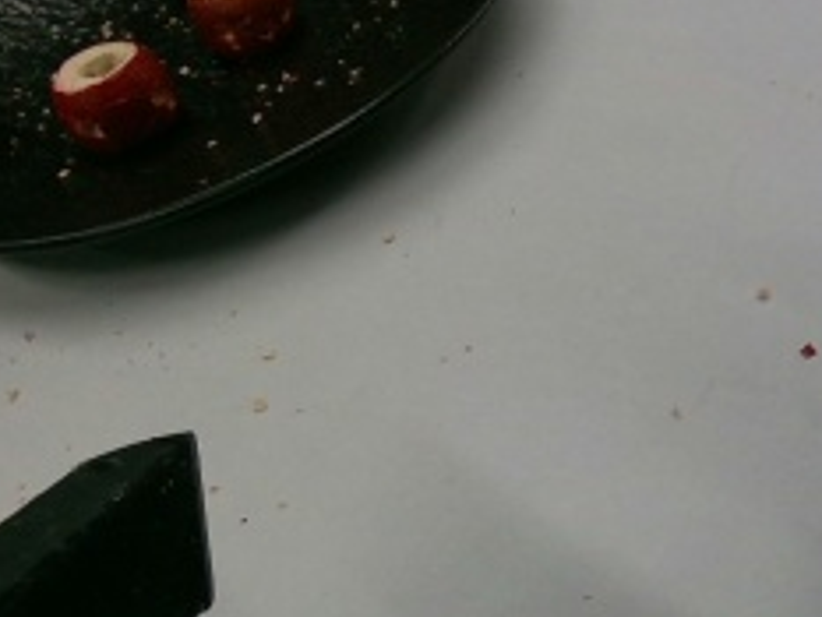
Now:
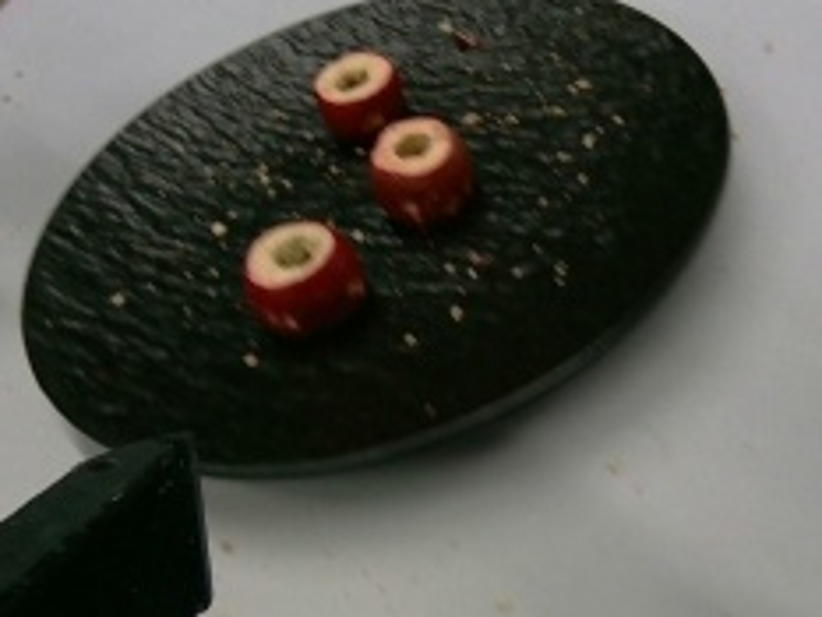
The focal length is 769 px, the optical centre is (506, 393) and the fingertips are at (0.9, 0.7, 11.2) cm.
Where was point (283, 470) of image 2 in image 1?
[61, 239]
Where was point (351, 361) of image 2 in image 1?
[153, 166]
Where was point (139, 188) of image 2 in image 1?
out of view
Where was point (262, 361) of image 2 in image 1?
[73, 173]
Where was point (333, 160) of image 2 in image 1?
[173, 12]
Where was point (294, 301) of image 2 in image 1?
[94, 106]
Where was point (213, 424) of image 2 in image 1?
[9, 219]
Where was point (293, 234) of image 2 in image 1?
[103, 52]
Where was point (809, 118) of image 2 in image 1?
out of view
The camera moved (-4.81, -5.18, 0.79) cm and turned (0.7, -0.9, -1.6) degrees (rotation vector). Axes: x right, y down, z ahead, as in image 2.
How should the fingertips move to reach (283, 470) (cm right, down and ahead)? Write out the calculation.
Same point in image 1: (61, 239)
Lens distortion: small
Without the rotation = (61, 239) rotated by (-0.7, 0.9, 1.6) degrees = (82, 238)
Disparity in y = 238 - 470 = -232 px
Pixels from centre = 238 - 393 = -155 px
Depth = (focal length * move down - pixels from centre * move ahead) / disparity = (769 * (-5.18) - (-155) * 0.79) / (-232) = (-3983.42 - (-122.45)) / (-232) = -3860.97 / (-232) = 16.6 cm
Right of the camera = (x - centre x) * depth / focal length = (283 - 506) * 16.6 / 769 = -4.8 cm
Down from the camera = (y - centre y) * depth / focal length = (470 - 393) * 16.6 / 769 = 1.7 cm
Offset = (right, down, depth) - fingertips = (-4.8, 1.7, 16.6) - (0.9, 0.7, 11.2) = (-5.7, 1.0, 5.4) cm
Between the fingers? no
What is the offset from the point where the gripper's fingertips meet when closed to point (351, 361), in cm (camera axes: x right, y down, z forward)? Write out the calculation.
Same point in image 1: (153, 166)
Lens distortion: small
Without the rotation = (153, 166) rotated by (-0.7, 0.9, 1.6) degrees = (175, 168)
Disparity in y = 168 - 361 = -193 px
Pixels from centre = 168 - 393 = -225 px
Depth = (focal length * move down - pixels from centre * move ahead) / disparity = (769 * (-5.18) - (-225) * 0.79) / (-193) = (-3983.42 - (-177.75)) / (-193) = -3805.67 / (-193) = 19.7 cm
Right of the camera = (x - centre x) * depth / focal length = (351 - 506) * 19.7 / 769 = -4.0 cm
Down from the camera = (y - centre y) * depth / focal length = (361 - 393) * 19.7 / 769 = -0.8 cm
Offset = (right, down, depth) - fingertips = (-4.0, -0.8, 19.7) - (0.9, 0.7, 11.2) = (-4.9, -1.5, 8.5) cm
Between the fingers? no
